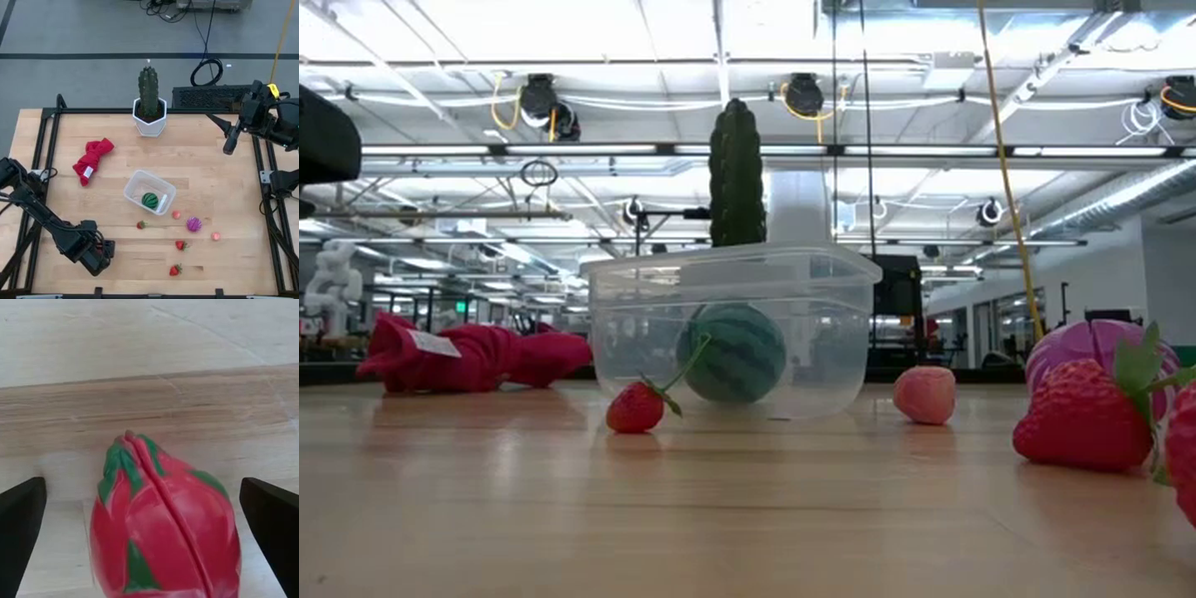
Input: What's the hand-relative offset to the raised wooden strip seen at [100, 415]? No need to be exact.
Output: Left 2 cm; up 3 cm; forward 0 cm.
